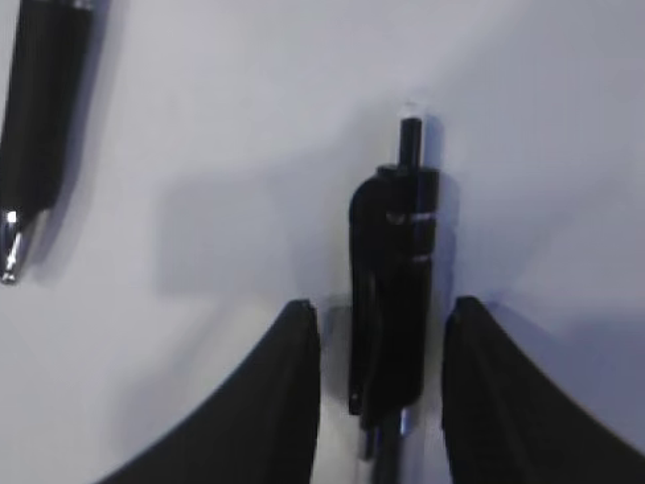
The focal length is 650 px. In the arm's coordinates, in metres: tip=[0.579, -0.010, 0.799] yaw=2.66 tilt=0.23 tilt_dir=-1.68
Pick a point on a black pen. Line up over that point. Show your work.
Black pen: pixel (389, 286)
Going straight down, the gripper lands at: (378, 316)
Offset right in the image ≈ 0.002 m
Offset up in the image ≈ 0.007 m
Image right, in the arm's axes = (cos(yaw), sin(yaw)) = (cos(2.66), sin(2.66)) = (-0.886, 0.463)
Image up, in the arm's axes = (-sin(yaw), cos(yaw)) = (-0.463, -0.886)
Move = offset right × image right + offset up × image up = 0.002 × (-0.886, 0.463) + 0.007 × (-0.463, -0.886) = (-0.005, -0.005) m
New position = tip + move = (0.579, -0.010) + (-0.005, -0.005) = (0.574, -0.015) m
Length of the move = √((-0.005)² + (-0.005)²) = 0.007 m
Lined up before moving (within 0.02 m)? 0.007 < 0.02, so yes
